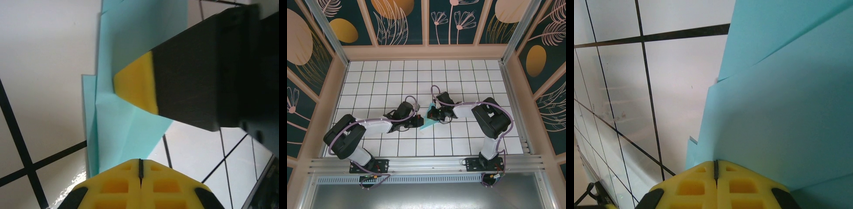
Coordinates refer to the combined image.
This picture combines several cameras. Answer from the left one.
Give the distance from the end effector fingertips to the paper at (126, 126).
a. 4.1cm
b. 7.2cm
a.
